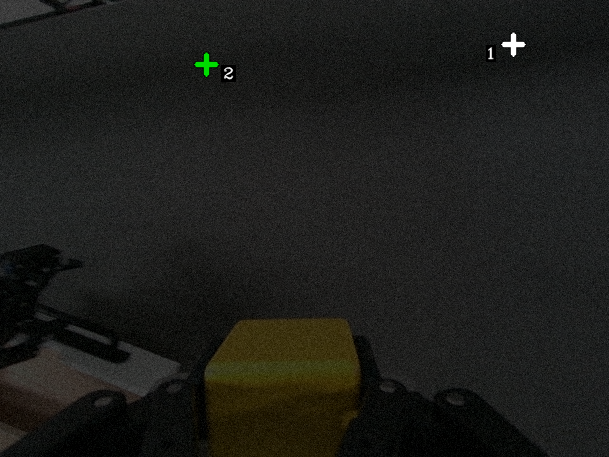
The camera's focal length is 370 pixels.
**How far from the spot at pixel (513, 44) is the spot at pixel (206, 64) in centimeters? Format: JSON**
{"result_cm": 44.2}

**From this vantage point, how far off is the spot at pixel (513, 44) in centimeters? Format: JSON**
{"result_cm": 49.4}

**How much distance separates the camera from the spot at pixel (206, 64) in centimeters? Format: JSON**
{"result_cm": 56.8}

